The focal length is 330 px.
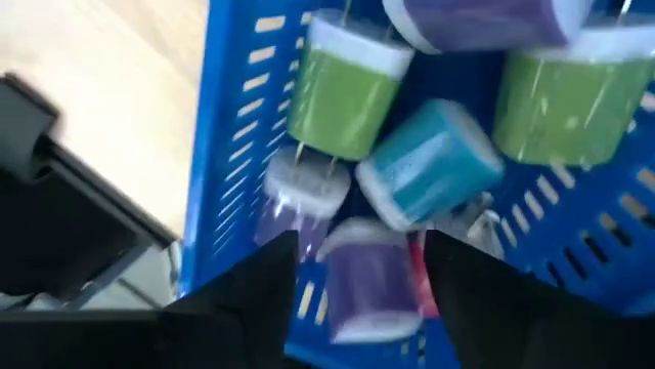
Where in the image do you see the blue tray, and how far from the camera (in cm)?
[242, 153], 9.5 cm

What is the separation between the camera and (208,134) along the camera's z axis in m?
0.074

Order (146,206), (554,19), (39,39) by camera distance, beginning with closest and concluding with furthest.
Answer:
(554,19)
(39,39)
(146,206)

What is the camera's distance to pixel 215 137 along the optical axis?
77 mm

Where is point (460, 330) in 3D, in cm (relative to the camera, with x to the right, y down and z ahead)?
(3.3, 3.7, 8.3)

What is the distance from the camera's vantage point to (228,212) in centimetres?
10.7

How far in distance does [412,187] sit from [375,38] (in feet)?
0.139

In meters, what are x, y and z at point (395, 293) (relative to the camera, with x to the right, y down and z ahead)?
(0.021, 0.035, 0.106)

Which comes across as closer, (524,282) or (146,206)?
(524,282)

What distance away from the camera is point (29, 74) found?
148 millimetres

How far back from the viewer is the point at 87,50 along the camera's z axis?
135 millimetres

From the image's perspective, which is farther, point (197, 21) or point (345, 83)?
point (197, 21)

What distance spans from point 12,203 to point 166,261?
95 mm

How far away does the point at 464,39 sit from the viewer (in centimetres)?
7.3

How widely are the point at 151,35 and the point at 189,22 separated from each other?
0.018 m

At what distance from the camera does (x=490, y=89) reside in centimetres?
11.0

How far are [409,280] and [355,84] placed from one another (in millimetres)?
67

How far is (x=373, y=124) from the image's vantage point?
0.299 feet
